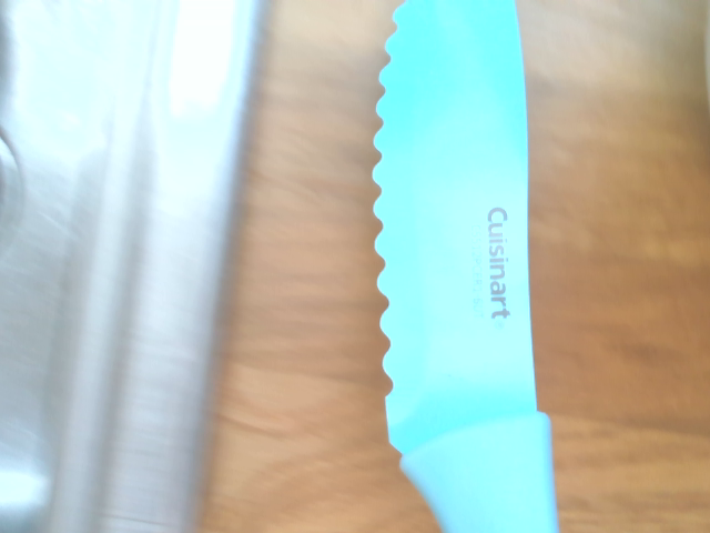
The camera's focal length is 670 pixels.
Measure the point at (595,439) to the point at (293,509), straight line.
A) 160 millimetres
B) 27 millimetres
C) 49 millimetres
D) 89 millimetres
D) 89 millimetres
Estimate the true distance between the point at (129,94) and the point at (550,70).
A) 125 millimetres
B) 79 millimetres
A) 125 millimetres
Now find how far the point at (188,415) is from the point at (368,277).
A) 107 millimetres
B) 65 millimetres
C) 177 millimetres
B) 65 millimetres
